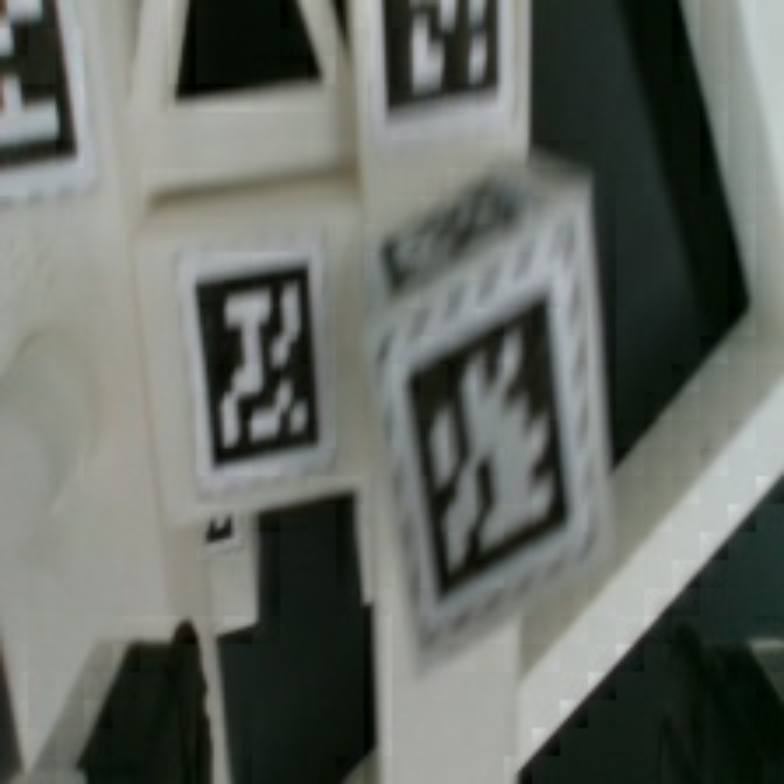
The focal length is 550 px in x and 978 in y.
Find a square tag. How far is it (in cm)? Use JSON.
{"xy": [253, 323], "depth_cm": 10.6}
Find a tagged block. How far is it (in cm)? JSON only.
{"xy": [484, 348], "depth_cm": 7.9}
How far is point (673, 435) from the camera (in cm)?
21.9
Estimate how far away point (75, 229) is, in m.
0.098
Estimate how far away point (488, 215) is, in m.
0.088
